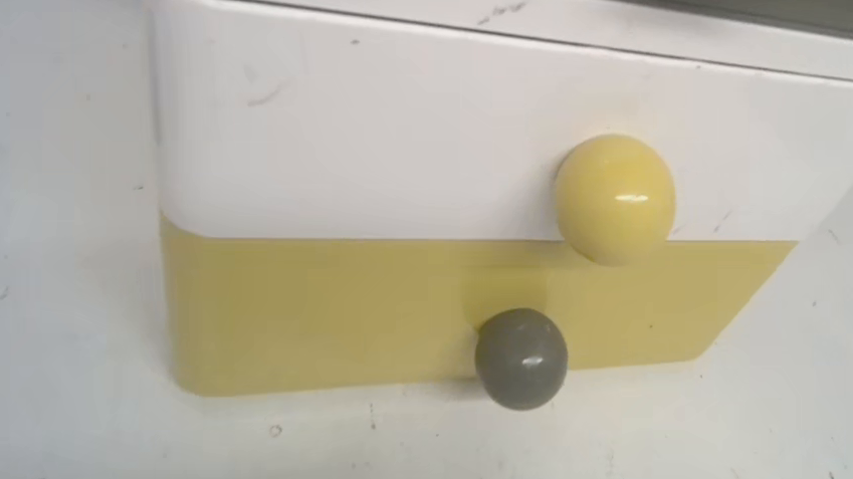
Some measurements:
* **required jaw opening for the yellow knob:** 1 inch
* **the yellow knob observed depth:** 6 inches
